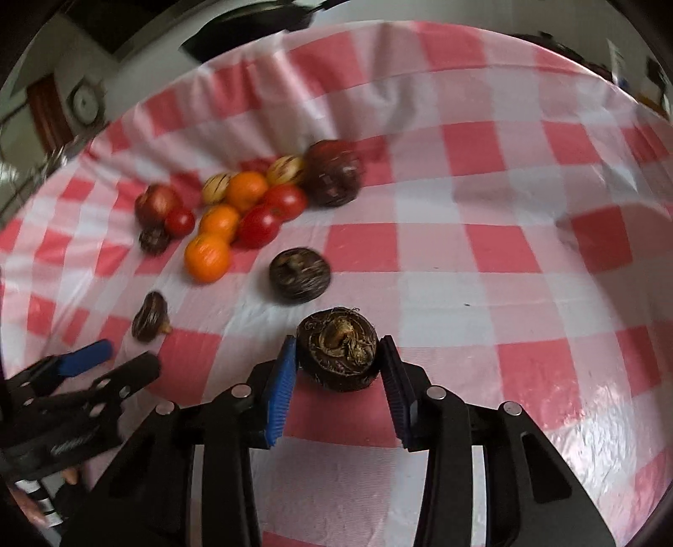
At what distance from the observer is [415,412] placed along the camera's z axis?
0.231 feet

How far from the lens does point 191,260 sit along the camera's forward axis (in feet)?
0.58

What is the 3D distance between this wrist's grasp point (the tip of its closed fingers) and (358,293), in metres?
0.05

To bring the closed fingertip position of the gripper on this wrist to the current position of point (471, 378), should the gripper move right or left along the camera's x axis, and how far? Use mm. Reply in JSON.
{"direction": "right", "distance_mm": 68}

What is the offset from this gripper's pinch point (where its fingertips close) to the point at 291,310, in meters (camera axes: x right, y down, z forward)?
(-0.031, -0.016, 0.036)

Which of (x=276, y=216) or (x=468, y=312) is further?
(x=276, y=216)

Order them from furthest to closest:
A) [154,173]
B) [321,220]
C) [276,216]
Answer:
[154,173] → [321,220] → [276,216]

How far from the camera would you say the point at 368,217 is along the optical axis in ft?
0.71

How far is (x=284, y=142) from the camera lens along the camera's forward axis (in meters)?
0.23

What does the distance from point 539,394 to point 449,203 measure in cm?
17.3

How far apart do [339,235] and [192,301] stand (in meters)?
0.13

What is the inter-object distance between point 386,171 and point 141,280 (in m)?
0.28

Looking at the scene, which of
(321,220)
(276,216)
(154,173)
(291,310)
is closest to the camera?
(291,310)

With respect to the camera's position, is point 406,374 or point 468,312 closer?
point 406,374

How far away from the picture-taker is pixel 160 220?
0.24 metres

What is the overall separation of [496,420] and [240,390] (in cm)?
8.5

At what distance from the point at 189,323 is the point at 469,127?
29.2 cm

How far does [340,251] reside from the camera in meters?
0.19

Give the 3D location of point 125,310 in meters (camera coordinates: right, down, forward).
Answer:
(-0.213, 0.031, 0.194)

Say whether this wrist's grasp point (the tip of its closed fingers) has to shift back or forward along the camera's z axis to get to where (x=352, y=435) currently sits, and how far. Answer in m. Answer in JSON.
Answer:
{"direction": "back", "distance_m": 0.020}

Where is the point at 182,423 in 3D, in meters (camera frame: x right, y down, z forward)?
(-0.051, 0.047, 0.063)

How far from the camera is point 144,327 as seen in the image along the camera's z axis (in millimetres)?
147

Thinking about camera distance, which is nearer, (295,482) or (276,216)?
(295,482)

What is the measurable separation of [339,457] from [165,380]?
127 mm

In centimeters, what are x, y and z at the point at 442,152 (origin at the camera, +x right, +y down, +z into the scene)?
(9.8, -12.0, 21.0)

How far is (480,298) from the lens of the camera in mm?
147

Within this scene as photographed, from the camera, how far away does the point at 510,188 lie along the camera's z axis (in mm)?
186
